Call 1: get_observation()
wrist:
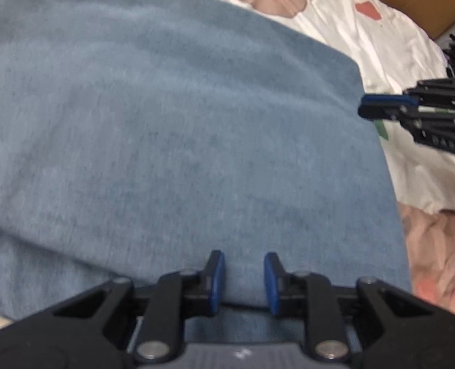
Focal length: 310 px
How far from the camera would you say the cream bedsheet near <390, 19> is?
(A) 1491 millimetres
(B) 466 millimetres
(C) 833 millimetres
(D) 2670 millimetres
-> (B)
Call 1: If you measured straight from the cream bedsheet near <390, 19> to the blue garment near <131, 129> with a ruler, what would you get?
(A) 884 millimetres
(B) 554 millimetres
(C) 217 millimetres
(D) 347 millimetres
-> (B)
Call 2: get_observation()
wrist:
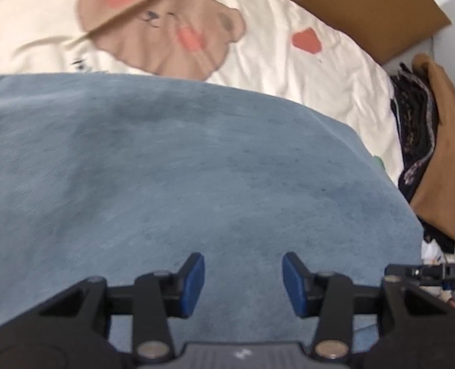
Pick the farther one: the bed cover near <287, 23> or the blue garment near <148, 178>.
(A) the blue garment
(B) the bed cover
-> (B)
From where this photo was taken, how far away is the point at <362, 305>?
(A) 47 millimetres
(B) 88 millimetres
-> (B)
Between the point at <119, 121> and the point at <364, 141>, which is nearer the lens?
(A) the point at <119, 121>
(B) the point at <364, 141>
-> (A)
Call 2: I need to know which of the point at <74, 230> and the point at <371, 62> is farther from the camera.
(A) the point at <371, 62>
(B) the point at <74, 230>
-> (A)
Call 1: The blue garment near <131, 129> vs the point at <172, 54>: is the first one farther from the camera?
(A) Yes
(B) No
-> (B)
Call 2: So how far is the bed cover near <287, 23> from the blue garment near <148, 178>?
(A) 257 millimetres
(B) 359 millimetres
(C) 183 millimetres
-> (B)
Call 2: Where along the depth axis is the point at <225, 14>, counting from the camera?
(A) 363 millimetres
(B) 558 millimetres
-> (A)
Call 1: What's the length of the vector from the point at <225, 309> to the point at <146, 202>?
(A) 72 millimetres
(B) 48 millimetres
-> (A)
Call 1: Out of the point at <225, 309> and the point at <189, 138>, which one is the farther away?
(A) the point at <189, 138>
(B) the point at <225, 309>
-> (A)
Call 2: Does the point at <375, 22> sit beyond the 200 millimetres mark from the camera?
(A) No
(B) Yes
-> (B)
